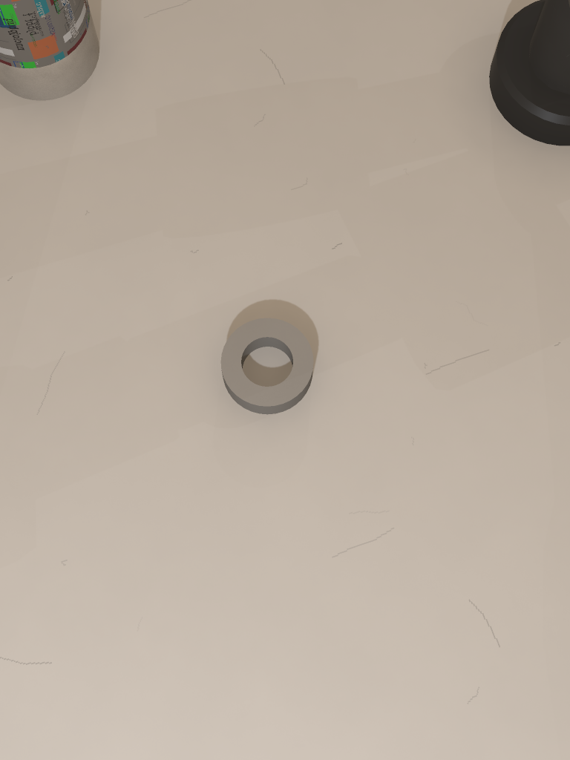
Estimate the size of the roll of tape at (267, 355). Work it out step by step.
Physical size ≈ 6.0 cm
Edge pixels: (267, 318), (267, 413)
Apparent size = 413 − 318 = 95 px
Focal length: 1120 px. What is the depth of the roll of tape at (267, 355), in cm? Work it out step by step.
Depth = focal length × physical size ÷ apparent size = 1120 × 6.0 ÷ 95 = 70.7 cm
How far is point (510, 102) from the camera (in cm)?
73.2
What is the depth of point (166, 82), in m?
0.765
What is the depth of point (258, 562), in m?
0.673
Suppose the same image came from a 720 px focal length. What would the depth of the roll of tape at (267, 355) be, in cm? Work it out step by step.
Depth = focal length × physical size ÷ apparent size = 720 × 6.0 ÷ 95 = 45.5 cm
